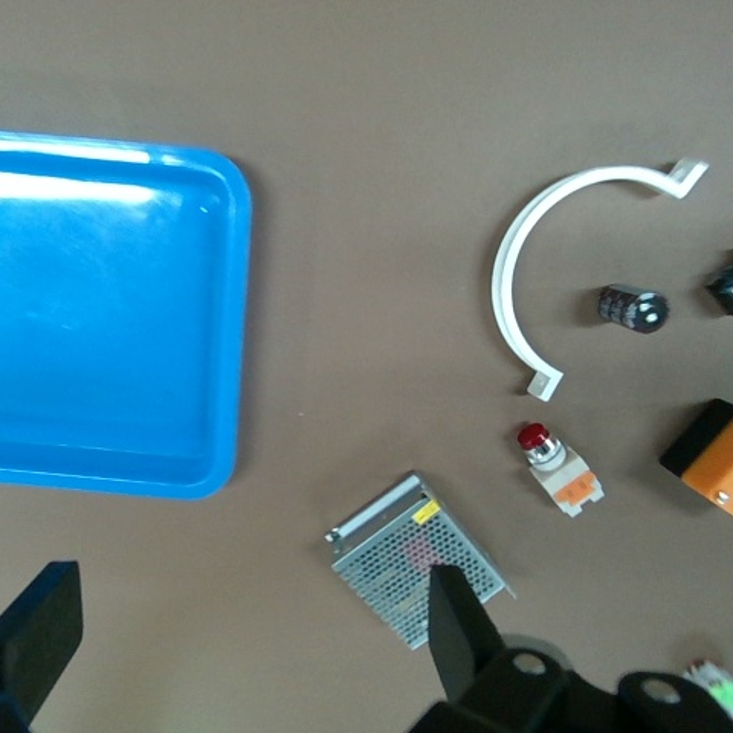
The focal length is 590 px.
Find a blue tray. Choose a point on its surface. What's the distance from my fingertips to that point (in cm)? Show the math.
Where the fingertips would meet: pixel (254, 597), depth ≈ 16.4 cm
Blue tray: pixel (23, 301), depth ≈ 45.9 cm
Forward = object depth - fingertip depth = 45.9 - 16.4 = 29.5 cm
Right of the fingertips ≈ -19.9 cm
Down from the fingertips ≈ -11.8 cm
Total distance = √(forward² + right² + down²) = √(29.5² + (-19.9)² + (-11.8)²) = 37.5 cm
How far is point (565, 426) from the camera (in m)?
0.487
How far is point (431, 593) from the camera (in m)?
0.148
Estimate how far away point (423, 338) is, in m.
0.466
